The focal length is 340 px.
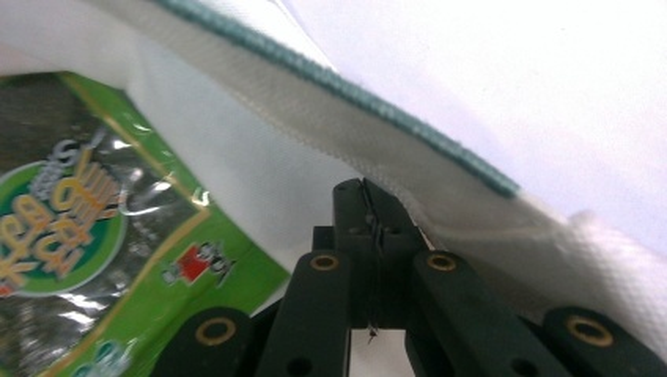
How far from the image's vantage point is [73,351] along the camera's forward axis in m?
0.117

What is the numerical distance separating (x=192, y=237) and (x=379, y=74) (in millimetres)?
123

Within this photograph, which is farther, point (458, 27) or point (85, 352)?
point (458, 27)

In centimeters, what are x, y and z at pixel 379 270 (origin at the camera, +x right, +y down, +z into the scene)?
(1.1, 1.9, 7.9)

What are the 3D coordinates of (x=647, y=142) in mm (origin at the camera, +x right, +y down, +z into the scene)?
(184, -27, 199)

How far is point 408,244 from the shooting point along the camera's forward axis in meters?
0.078

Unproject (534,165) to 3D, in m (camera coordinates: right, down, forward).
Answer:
(0.109, -0.012, 0.184)

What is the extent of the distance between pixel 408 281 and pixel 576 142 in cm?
17.2

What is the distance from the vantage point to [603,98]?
200mm

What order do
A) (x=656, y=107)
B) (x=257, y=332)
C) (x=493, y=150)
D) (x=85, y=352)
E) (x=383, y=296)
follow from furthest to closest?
(x=656, y=107) → (x=493, y=150) → (x=85, y=352) → (x=383, y=296) → (x=257, y=332)

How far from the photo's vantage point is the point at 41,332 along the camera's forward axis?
11.7 centimetres

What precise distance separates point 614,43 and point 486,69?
3.61 inches

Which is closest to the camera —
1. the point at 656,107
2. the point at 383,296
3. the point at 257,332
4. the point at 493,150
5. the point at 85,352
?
the point at 257,332

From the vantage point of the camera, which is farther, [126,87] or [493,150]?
[493,150]

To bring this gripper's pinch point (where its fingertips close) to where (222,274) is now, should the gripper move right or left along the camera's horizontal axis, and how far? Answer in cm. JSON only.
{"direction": "left", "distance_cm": 5.1}

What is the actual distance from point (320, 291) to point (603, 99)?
0.224 m

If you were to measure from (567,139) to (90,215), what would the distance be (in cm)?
23.5

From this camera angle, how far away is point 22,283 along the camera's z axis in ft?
0.393

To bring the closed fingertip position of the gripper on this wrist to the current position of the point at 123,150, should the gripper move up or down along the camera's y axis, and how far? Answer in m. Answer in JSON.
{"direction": "up", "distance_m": 0.022}

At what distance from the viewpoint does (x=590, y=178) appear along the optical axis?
188 mm

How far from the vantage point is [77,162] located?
0.131 meters

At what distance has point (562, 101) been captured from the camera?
0.642 feet

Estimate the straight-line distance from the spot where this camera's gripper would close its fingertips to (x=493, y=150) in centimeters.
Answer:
10.8

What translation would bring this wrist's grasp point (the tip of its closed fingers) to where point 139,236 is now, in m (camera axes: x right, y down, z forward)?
(-0.082, 0.012, 0.016)

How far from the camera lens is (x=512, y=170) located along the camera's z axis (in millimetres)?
182

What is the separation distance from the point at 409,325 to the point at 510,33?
19.4 centimetres

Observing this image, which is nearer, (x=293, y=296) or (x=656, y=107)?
(x=293, y=296)
